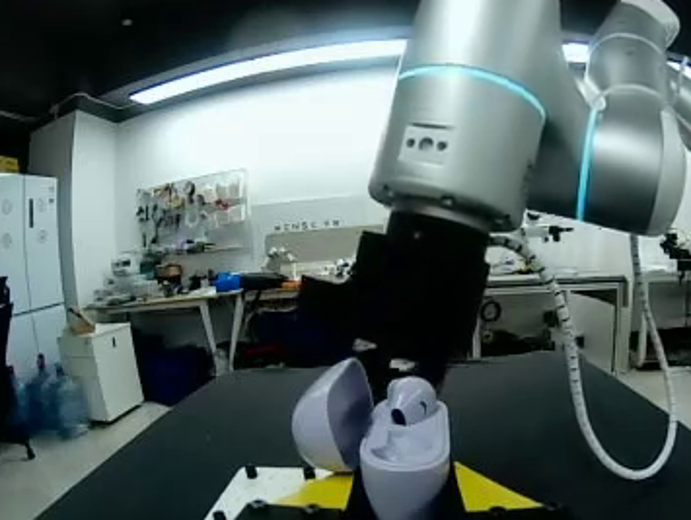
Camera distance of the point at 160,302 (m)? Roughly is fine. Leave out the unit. 2.8
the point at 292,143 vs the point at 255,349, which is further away point at 292,143
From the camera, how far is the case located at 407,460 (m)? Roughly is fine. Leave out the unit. 0.1
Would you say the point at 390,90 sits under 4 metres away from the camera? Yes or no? Yes.
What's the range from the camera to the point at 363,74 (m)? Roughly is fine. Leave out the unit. 3.3
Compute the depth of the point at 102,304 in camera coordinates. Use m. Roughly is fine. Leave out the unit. 3.0
